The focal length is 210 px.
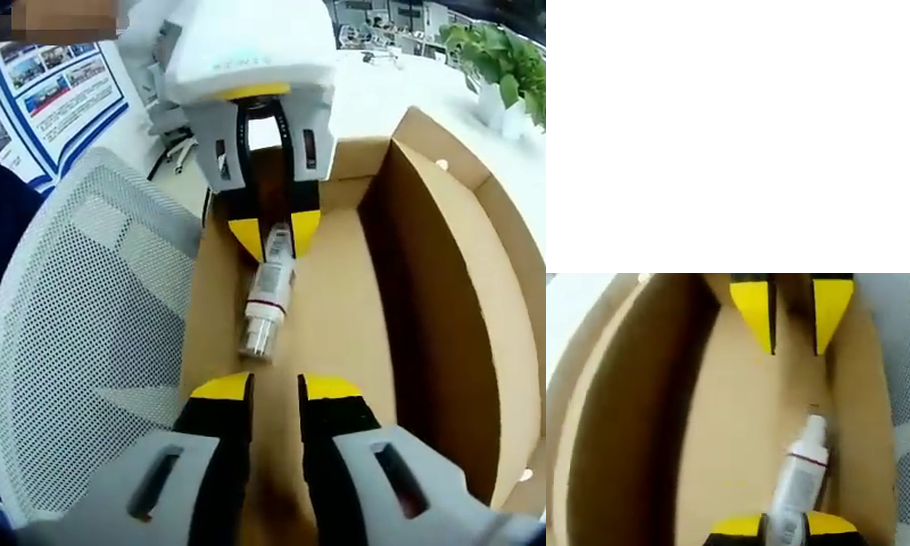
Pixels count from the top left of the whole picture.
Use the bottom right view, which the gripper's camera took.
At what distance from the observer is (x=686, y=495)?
0.508ft

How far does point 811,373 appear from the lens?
179mm

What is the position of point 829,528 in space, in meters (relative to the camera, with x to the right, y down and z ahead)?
(0.042, 0.053, 0.073)

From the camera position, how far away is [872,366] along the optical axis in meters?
0.09

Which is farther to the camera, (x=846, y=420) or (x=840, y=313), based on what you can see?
(x=846, y=420)

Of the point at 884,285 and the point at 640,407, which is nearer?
the point at 640,407

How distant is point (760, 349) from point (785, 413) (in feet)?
0.24

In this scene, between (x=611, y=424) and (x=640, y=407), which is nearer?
(x=611, y=424)

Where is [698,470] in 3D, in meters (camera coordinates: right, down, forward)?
(-0.024, 0.047, 0.161)

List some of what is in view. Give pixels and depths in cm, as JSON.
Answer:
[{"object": "open cardboard shoe box", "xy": [618, 461], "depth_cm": 12.1}, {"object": "small white bottle", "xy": [803, 466], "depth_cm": 12.3}]

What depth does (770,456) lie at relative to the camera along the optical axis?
0.519 feet

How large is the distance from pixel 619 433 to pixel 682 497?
2.75 inches

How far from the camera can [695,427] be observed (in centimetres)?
17.6

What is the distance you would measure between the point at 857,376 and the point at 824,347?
0.03 metres

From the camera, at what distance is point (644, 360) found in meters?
0.15

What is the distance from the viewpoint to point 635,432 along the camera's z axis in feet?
0.46

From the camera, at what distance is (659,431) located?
170 mm

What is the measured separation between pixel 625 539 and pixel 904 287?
383mm
